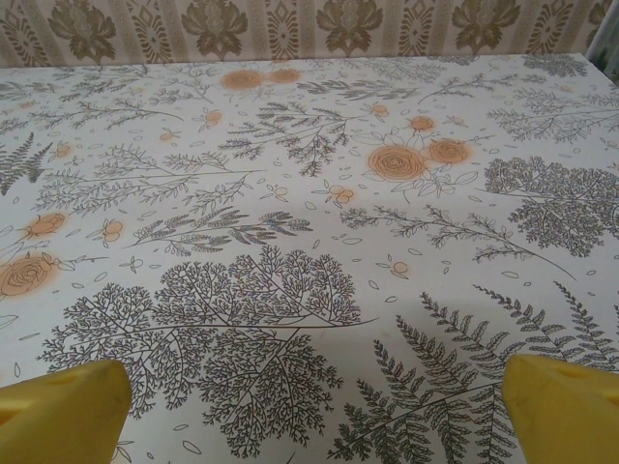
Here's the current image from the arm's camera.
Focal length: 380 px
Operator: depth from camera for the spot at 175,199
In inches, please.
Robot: 9.9
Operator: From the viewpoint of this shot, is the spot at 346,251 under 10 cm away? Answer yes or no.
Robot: no
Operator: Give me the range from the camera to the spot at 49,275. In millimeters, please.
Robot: 212
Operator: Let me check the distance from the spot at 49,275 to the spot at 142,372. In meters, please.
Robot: 0.090
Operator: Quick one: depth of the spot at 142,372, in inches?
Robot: 6.8
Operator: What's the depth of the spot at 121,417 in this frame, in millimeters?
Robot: 91
